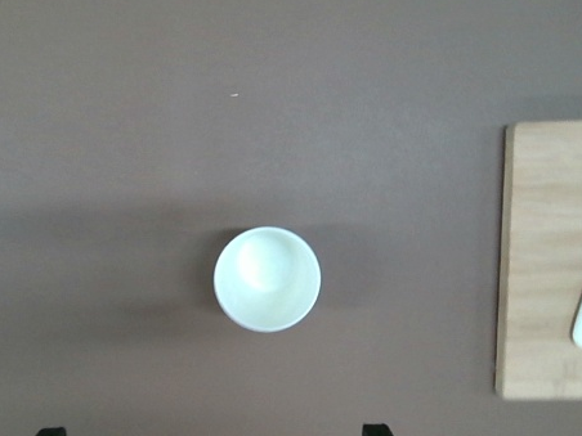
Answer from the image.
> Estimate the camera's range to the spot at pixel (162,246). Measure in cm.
Approx. 43.1 cm.
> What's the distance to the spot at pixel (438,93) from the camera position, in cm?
Approx. 43.5 cm.
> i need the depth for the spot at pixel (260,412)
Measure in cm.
Approx. 44.4 cm.
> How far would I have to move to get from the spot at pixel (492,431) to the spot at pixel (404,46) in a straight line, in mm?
Approx. 349 mm.
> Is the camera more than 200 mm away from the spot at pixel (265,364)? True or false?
True.
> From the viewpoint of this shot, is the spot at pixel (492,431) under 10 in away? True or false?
False.
